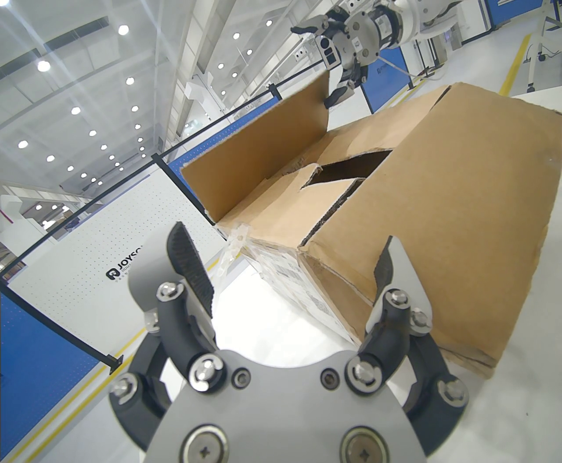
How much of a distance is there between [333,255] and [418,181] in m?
0.088

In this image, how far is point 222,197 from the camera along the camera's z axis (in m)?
0.324

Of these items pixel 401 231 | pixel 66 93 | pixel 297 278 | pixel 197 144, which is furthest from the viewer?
pixel 66 93

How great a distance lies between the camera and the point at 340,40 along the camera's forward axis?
311 mm

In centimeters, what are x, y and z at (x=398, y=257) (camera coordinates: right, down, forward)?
(5.9, 1.3, 11.0)

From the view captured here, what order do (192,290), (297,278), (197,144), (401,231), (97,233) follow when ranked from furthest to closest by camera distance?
(197,144) → (97,233) → (297,278) → (401,231) → (192,290)

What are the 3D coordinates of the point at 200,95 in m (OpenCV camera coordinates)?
(-2.297, -3.655, 5.458)

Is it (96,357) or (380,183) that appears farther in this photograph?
(96,357)

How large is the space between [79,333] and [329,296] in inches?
90.34

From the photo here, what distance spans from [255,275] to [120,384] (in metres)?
0.411

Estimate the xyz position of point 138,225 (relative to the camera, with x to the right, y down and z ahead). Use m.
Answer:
(-1.273, -0.055, 1.770)

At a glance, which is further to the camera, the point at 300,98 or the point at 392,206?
the point at 300,98

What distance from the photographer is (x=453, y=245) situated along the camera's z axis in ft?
0.437

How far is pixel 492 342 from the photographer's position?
103 mm

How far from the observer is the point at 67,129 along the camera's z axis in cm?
385.6

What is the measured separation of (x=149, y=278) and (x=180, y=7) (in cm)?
643.5

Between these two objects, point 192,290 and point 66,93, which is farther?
point 66,93

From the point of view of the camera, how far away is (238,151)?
0.305 metres

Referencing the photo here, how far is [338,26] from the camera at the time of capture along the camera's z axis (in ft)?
0.954

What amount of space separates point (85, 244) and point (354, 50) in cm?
212.2

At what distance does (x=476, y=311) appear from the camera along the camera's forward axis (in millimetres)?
112

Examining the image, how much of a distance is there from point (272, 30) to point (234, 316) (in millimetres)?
7675

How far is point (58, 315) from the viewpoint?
1.458m
